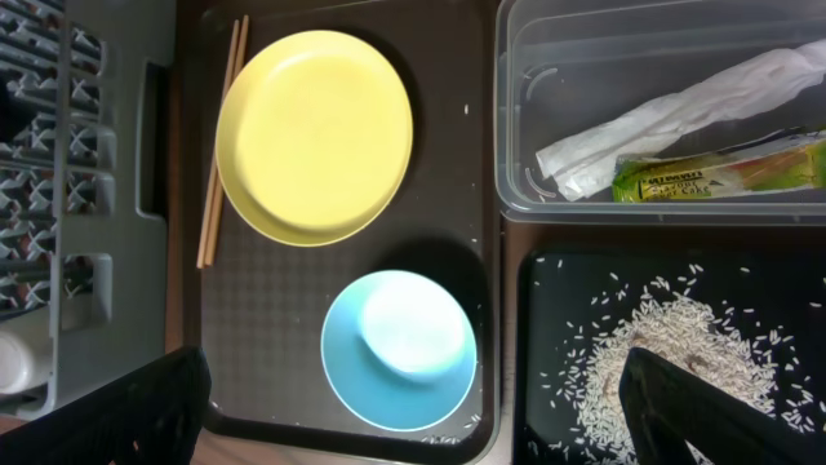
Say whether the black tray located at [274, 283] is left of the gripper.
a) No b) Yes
b
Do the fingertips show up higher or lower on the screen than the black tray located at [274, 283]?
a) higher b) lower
b
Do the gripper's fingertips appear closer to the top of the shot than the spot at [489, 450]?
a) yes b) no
a
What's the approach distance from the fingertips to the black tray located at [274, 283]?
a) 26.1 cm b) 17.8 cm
a
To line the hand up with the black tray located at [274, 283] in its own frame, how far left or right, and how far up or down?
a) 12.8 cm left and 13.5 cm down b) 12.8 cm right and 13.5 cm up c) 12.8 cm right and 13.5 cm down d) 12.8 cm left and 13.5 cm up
a
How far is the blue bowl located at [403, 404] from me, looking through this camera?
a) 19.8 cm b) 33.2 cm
b
